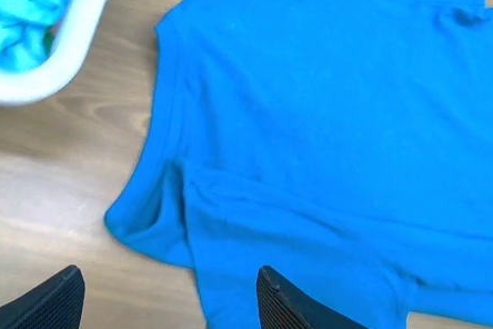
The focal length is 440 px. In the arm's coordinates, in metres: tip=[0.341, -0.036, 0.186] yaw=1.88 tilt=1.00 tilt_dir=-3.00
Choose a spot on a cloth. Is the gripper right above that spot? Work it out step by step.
Cloth: at (342, 141)
Going straight down, the gripper lands at: (119, 272)
Error right in the picture ≈ 0.183 m
Error up in the picture ≈ 0.105 m
Picture right, in the arm's axes = (cos(yaw), sin(yaw)) = (cos(1.88), sin(1.88)) = (-0.304, 0.953)
Picture up, in the arm's axes = (-sin(yaw), cos(yaw)) = (-0.953, -0.304)
Move = error right * picture right + error up * picture up = 0.183 * (-0.304, 0.953) + 0.105 * (-0.953, -0.304) = (-0.156, 0.142) m
Goal = tip + move = (0.341, -0.036) + (-0.156, 0.142) = (0.185, 0.106) m
Distance to move = sqrt((-0.156)^2 + 0.142^2) = 0.211 m
Lined up (within 0.02 m)? 0.211 >= 0.02, so no
